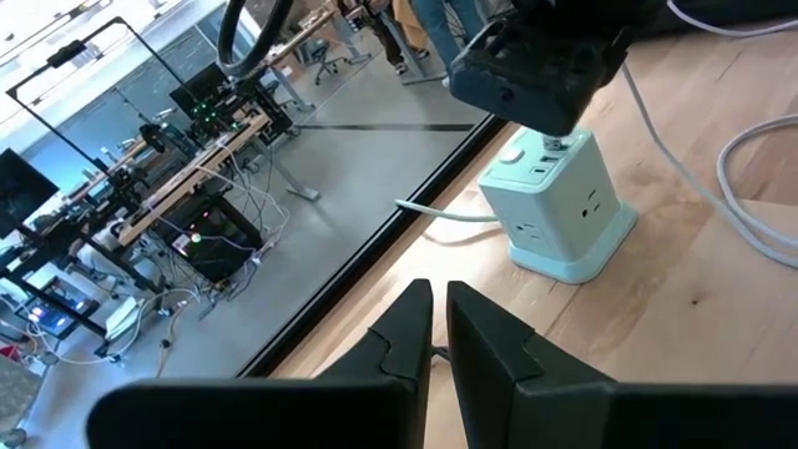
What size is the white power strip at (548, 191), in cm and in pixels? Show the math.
Real size ≈ 12.1 cm
Opposite edges: (516, 134), (595, 275)
Apparent size = √((595 - 516)² + (275 - 134)²) = 162 px
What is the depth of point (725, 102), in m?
0.339
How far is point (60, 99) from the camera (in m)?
3.181
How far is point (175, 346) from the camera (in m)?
2.768
